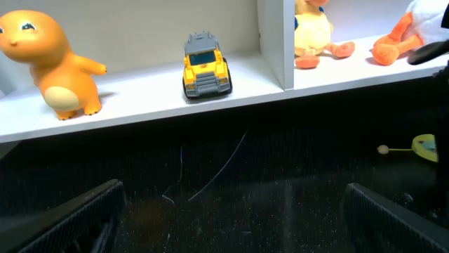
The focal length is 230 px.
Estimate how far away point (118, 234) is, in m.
0.262
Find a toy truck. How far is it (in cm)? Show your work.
Pixel: (206, 79)
Opposite edges: (184, 67), (226, 61)
Size in the image = √((226 - 184)² + (67 - 61)²) = 42 px
Real size ≈ 5.5 cm
Distance = focal length · real size / size in the image = 230 · 5.5 / 42 = 30.1 cm
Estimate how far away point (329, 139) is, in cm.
34.3
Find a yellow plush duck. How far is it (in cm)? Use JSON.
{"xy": [313, 29], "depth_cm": 32.3}
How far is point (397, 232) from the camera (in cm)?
6.7
